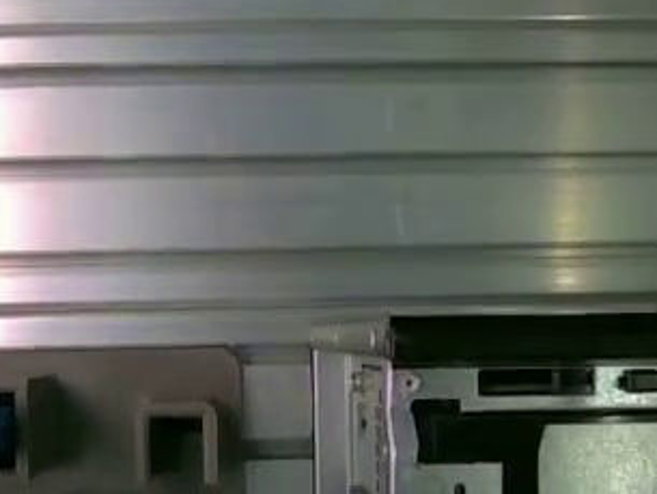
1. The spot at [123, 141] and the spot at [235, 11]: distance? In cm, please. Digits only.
7.3
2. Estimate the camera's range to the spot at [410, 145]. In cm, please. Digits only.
37.1
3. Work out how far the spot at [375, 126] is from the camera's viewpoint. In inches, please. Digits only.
14.6
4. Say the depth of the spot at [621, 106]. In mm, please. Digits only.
385
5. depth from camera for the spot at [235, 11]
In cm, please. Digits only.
36.7
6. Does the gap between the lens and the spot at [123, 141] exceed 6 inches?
yes
